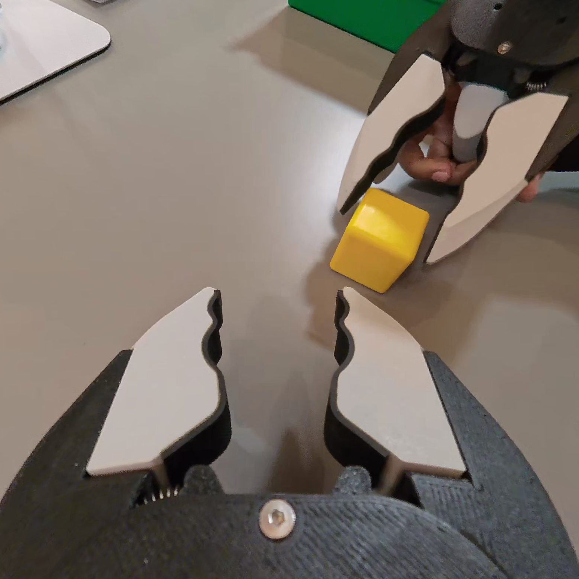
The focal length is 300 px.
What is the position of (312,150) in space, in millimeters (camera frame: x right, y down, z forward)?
(19, -116, 271)

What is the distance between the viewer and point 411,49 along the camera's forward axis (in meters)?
0.185

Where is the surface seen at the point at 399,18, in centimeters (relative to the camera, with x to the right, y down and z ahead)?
(11.7, -28.5, 35.2)

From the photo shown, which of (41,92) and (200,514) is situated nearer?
(200,514)

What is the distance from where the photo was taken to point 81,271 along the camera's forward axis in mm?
180

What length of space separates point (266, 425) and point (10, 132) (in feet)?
0.924

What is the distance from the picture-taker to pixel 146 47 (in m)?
0.312

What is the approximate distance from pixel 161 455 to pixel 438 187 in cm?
28.8

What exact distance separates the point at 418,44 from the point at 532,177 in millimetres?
100

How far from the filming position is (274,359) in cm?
17.0

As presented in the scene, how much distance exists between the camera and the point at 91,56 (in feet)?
0.957

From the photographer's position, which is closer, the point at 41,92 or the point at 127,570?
the point at 127,570

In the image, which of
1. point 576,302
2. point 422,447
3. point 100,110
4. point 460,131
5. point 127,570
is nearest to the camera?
point 127,570

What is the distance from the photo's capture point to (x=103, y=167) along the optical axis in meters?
0.226

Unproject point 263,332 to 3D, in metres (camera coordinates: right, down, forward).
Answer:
(-0.016, 0.028, 0.178)

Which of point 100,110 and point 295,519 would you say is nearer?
point 295,519

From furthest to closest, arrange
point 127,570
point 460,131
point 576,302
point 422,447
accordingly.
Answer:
point 576,302 → point 460,131 → point 422,447 → point 127,570

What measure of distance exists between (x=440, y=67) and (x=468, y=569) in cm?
21.8

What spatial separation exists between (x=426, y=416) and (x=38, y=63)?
1.268 feet

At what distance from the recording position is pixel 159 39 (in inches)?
12.74

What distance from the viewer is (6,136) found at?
22.7cm

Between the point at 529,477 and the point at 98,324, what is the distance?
190 mm

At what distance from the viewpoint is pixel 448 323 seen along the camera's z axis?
20.0 cm
